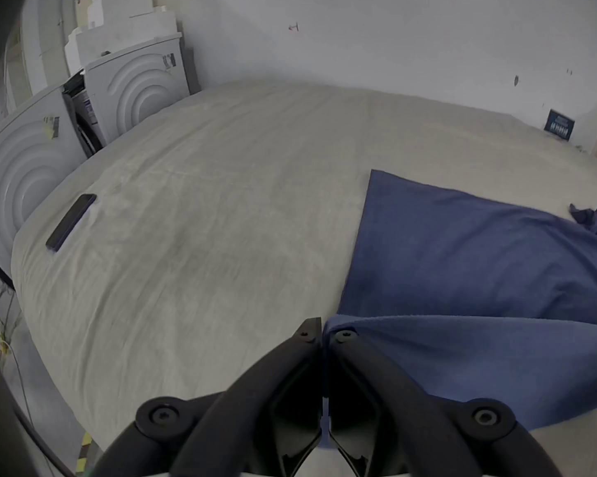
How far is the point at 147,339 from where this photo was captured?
21.2 cm

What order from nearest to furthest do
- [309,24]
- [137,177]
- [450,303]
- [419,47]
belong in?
1. [450,303]
2. [137,177]
3. [419,47]
4. [309,24]

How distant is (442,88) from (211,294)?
41.42 inches

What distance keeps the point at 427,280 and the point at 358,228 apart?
10.4 cm

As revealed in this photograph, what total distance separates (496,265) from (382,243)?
15.4cm

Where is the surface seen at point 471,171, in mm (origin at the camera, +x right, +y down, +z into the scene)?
(325, -123, 345)

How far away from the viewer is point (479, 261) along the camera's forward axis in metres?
0.226

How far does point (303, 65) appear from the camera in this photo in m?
0.853

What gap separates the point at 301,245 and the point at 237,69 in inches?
45.52

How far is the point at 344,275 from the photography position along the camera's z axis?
0.799 feet

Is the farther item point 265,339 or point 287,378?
point 265,339

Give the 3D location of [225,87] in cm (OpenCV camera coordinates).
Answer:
(-35.2, -67.5, 88.8)

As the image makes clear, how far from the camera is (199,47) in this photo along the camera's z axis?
91.7cm

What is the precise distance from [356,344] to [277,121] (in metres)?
0.559

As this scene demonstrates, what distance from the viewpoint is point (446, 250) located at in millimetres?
243

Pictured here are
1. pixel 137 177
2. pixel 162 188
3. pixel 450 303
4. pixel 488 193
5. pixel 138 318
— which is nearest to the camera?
pixel 450 303

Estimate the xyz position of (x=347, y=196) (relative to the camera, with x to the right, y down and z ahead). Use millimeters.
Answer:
(68, -59, 320)

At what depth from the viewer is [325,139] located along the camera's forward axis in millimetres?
441

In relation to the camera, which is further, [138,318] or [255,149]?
[255,149]

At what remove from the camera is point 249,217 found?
1.028 ft

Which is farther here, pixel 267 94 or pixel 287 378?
pixel 267 94

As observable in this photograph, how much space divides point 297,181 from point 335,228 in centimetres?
11.2

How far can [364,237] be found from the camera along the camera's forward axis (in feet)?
0.886
